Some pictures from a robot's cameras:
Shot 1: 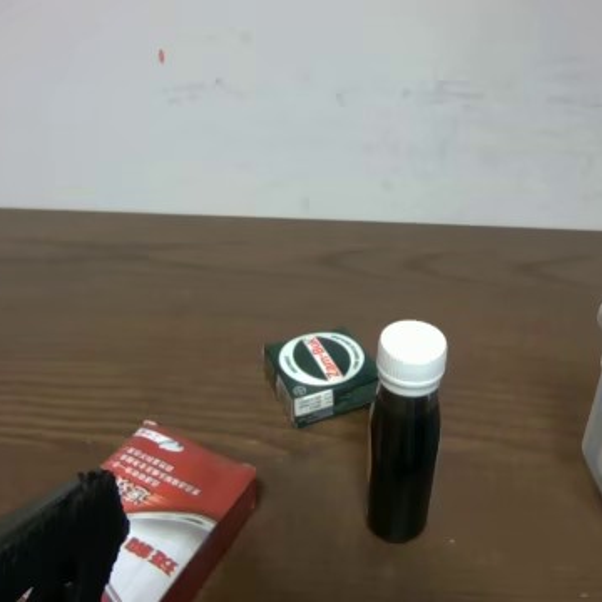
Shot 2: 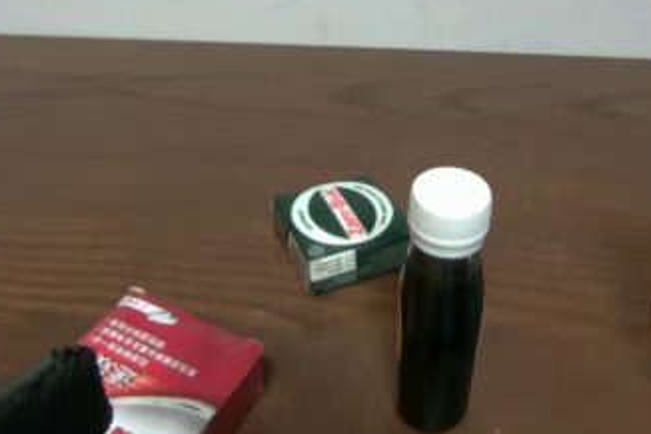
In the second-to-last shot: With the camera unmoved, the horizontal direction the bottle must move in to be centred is left.
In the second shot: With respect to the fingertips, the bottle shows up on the right side of the frame.
